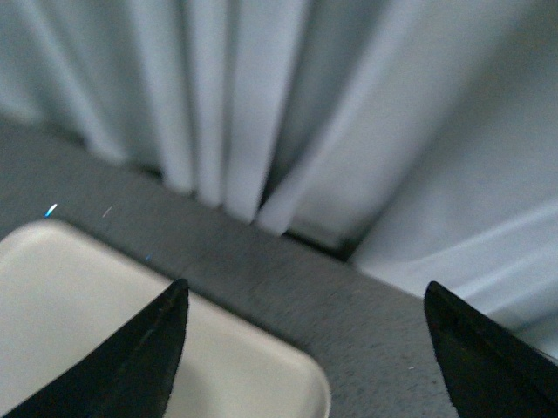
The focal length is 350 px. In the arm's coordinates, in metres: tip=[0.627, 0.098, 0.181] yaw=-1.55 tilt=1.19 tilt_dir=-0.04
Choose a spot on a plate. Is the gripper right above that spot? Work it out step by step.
Plate: at (261, 375)
Going straight down, the gripper lands at: (245, 405)
Error right in the picture: about 0.011 m
Error up in the picture: about 0.021 m
Picture right, in the arm's axes = (cos(yaw), sin(yaw)) = (cos(-1.55), sin(-1.55)) = (0.021, -1.000)
Picture up, in the arm's axes = (-sin(yaw), cos(yaw)) = (1.000, 0.021)
Move = error right * picture right + error up * picture up = 0.011 * (0.021, -1.000) + 0.021 * (1.000, 0.021) = (0.021, -0.011) m
Goal = tip + move = (0.627, 0.098) + (0.021, -0.011) = (0.648, 0.087) m
Distance to move = sqrt(0.021^2 + (-0.011)^2) = 0.024 m
Lined up (within 0.02 m)? 0.024 >= 0.02, so no
